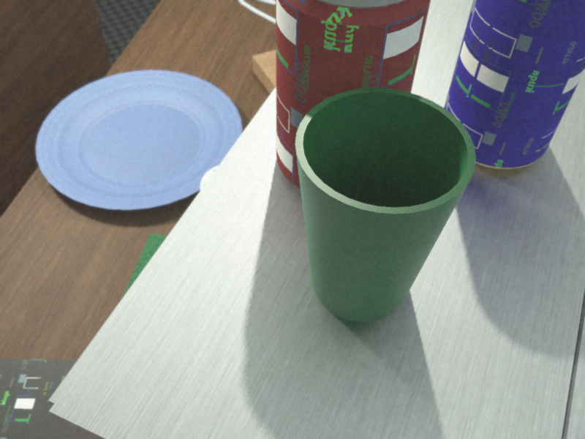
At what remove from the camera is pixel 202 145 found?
0.788 m

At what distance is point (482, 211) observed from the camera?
1.117ft

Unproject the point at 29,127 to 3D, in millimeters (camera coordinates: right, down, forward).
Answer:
(-438, -153, 1012)

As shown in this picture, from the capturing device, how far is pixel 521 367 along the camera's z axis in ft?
0.922

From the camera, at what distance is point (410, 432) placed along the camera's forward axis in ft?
0.856

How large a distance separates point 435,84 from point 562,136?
0.088 metres

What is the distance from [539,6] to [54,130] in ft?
2.160

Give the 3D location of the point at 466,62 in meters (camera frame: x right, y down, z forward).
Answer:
(0.094, -0.085, 0.328)

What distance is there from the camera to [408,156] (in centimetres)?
27.5

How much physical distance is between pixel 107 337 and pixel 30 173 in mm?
848

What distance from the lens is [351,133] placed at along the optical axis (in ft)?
0.887

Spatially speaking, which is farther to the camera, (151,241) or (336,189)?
(151,241)

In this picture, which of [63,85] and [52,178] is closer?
[52,178]

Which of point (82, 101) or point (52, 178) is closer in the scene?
point (52, 178)

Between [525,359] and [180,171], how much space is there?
0.551 m

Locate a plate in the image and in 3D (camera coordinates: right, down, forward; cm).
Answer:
[137,139], at (-20.3, -10.5, 79.5)

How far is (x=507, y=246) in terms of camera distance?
0.326m

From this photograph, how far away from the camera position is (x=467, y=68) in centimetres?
32.9
